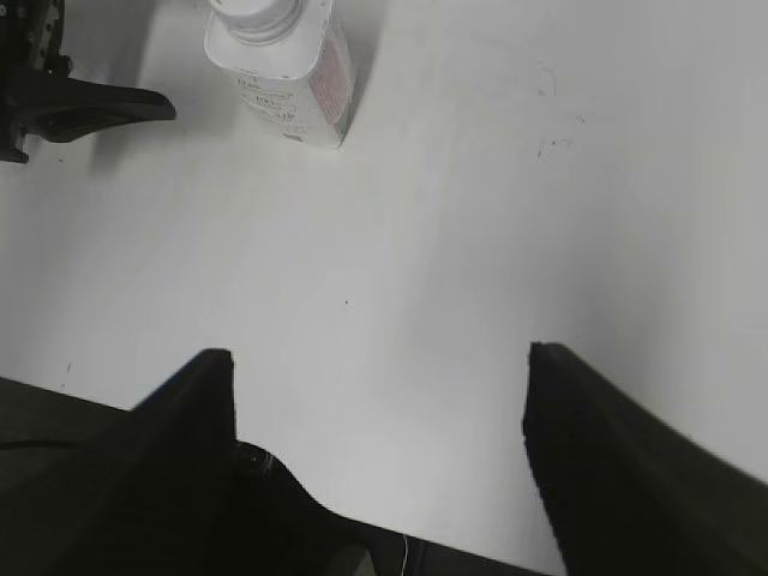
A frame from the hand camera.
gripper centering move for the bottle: 41 mm left, 51 mm up
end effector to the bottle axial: 192 mm
